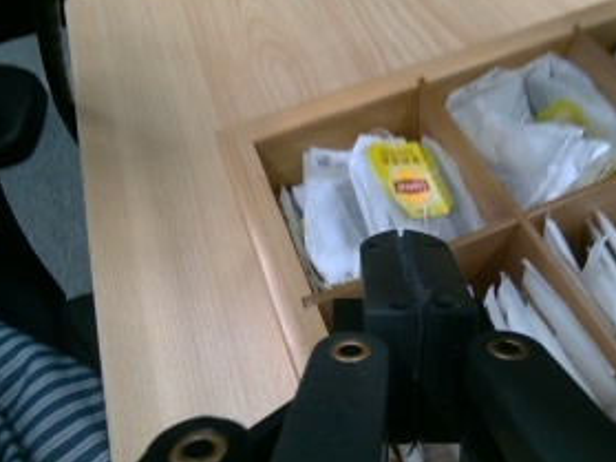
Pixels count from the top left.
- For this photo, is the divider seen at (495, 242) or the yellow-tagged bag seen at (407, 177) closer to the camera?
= divider
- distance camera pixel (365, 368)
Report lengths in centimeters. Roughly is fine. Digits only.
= 7
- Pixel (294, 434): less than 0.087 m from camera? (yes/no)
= Yes.
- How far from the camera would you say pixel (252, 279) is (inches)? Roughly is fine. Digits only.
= 9
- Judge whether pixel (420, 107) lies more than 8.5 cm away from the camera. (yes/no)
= Yes.
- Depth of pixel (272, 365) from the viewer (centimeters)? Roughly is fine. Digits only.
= 21
